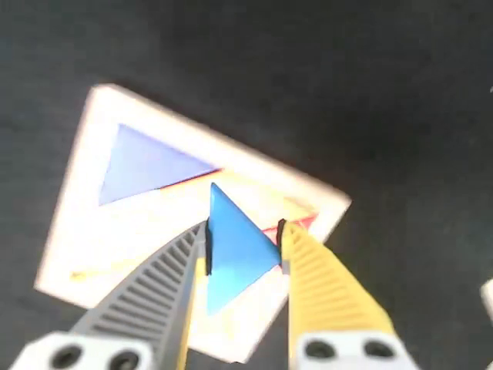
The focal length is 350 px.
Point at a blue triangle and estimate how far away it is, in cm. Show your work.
Pixel: (243, 253)
Endpoints: (211, 248), (276, 249)
Size in the image = √((276 - 211)² + (249 - 248)²) = 65 px
Physical size ≈ 2.3 cm
Depth = focal length × physical size / size in the image = 350 × 2.3 / 65 = 12.4 cm
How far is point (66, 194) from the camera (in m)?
0.17
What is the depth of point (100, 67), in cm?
14.1
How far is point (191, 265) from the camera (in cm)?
10.3
